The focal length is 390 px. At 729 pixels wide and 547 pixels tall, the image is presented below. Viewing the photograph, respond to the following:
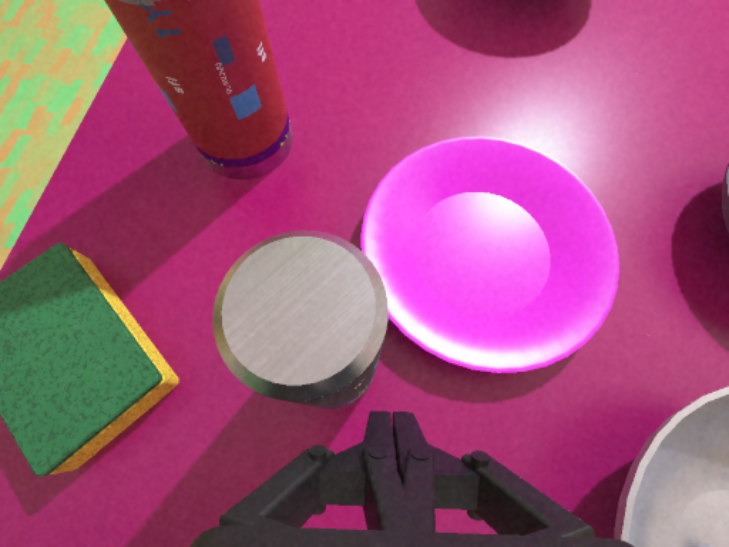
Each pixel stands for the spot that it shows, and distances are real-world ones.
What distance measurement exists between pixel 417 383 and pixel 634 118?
0.265 meters

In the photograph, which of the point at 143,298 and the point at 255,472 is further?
the point at 143,298

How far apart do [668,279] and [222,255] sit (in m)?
0.297

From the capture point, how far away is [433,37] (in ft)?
1.093

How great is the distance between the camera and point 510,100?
0.311m

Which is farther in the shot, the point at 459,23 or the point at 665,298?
the point at 459,23

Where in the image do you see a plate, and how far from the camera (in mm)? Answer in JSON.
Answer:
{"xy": [491, 254], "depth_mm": 262}

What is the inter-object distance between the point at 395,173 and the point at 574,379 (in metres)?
0.172

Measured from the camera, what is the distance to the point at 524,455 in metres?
0.224

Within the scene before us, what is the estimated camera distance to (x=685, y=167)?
29.0 centimetres

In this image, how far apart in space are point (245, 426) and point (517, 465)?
15.7 cm

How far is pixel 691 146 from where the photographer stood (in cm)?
29.6

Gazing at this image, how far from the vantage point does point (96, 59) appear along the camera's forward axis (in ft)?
3.728

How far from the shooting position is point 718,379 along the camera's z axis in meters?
0.239

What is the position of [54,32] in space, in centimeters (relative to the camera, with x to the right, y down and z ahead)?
(-92.0, -71.7, 117.2)

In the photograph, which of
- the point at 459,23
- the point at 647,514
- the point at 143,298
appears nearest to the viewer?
the point at 647,514

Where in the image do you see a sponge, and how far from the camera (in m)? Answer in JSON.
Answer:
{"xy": [71, 362], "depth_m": 0.214}

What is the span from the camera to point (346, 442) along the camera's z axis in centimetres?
22.7

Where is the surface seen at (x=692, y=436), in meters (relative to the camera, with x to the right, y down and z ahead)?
(0.176, 0.088, 0.212)

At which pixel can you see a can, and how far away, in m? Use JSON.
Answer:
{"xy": [302, 319], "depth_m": 0.114}
